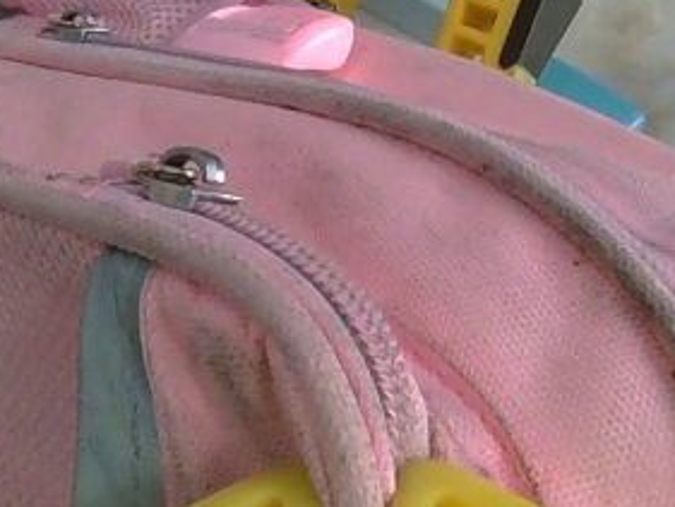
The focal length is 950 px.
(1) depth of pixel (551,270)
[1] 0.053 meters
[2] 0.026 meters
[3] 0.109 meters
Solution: 3
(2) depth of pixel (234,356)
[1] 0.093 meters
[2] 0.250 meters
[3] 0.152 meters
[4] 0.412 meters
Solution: 1
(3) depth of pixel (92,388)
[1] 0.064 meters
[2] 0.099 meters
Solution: 2
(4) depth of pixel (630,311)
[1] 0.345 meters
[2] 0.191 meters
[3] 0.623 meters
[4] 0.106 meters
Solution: 4
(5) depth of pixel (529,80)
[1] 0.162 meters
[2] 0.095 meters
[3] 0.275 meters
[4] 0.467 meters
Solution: 3
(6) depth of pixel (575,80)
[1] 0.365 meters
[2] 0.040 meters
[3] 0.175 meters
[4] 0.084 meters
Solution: 1
